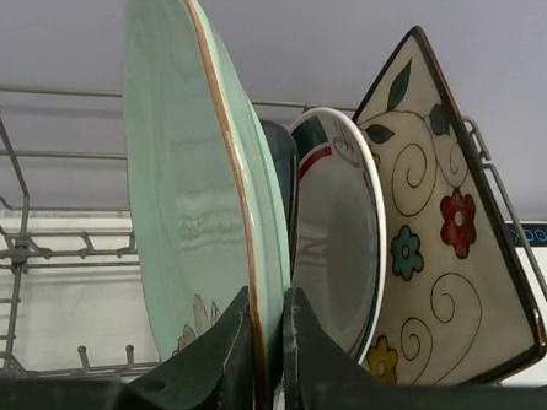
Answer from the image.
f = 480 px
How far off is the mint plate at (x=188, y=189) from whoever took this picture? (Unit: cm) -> 21.7
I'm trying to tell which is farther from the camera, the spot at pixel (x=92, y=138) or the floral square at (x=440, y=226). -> spot at pixel (x=92, y=138)
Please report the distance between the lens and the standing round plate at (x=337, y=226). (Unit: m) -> 0.324
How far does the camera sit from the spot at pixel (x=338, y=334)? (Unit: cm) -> 29.7
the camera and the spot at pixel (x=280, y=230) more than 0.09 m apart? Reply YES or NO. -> YES
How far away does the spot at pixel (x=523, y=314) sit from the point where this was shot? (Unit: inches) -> 8.1
